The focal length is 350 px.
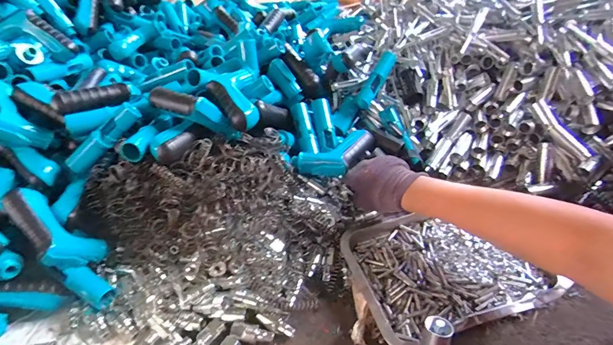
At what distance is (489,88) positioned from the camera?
68.1 cm

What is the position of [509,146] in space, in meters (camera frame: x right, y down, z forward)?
(0.370, -0.048, 0.645)

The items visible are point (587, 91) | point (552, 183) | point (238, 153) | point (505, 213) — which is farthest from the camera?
point (587, 91)

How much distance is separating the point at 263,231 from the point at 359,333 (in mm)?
183

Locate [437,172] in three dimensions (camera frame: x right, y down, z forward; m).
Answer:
(0.233, 0.000, 0.630)

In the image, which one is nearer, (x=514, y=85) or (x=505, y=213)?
(x=505, y=213)

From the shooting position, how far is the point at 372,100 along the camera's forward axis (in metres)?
0.680

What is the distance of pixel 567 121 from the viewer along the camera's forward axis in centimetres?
62.8

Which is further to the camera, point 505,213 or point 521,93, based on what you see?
point 521,93

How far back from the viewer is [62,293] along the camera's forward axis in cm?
47.9

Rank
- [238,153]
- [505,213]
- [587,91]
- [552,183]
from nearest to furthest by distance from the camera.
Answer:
[505,213] < [238,153] < [552,183] < [587,91]

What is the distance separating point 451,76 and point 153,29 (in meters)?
0.663

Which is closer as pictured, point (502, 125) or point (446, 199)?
point (446, 199)

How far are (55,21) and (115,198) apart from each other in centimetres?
47.8

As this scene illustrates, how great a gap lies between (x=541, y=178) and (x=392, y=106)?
0.274 metres

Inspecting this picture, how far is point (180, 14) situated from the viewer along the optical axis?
971mm

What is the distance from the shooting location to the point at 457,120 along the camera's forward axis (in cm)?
67.1

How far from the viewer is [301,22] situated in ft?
3.379

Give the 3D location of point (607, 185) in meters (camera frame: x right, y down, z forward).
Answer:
(0.482, 0.020, 0.568)

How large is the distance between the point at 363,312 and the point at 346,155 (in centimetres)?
22.9

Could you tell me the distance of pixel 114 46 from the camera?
759 mm

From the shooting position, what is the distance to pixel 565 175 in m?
0.587

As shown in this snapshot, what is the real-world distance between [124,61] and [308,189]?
52.7 cm
